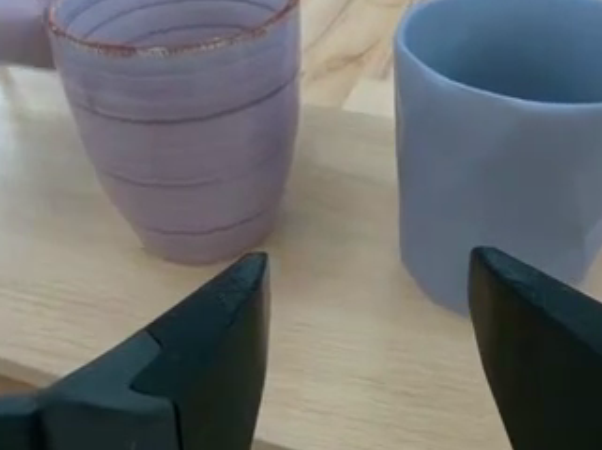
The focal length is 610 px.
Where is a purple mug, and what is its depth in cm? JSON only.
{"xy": [173, 30], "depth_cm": 25.0}
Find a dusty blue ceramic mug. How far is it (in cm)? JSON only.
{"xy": [542, 72], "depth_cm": 23.4}
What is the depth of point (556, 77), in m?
0.232
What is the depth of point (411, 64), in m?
0.182
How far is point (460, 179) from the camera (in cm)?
18.8
